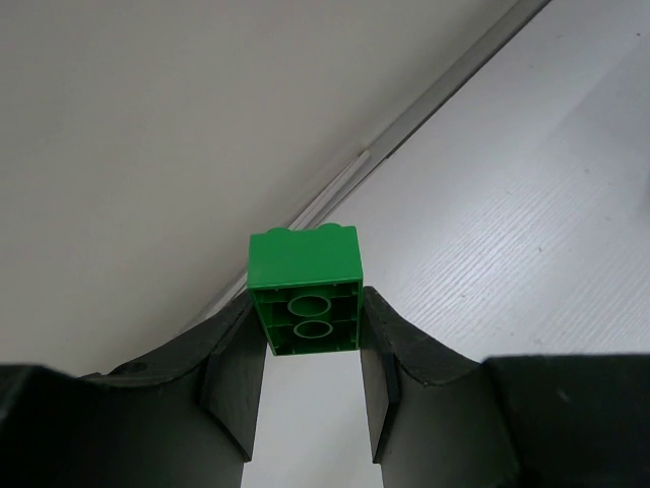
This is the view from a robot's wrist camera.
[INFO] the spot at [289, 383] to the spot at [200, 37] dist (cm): 27.1
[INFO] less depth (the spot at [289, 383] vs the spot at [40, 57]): spot at [40, 57]
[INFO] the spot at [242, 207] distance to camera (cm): 35.3
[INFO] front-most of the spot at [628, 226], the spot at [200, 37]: spot at [200, 37]
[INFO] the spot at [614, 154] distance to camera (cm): 34.9
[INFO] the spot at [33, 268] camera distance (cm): 24.9
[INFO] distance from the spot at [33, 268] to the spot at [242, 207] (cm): 16.0
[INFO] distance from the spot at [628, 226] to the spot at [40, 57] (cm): 41.4
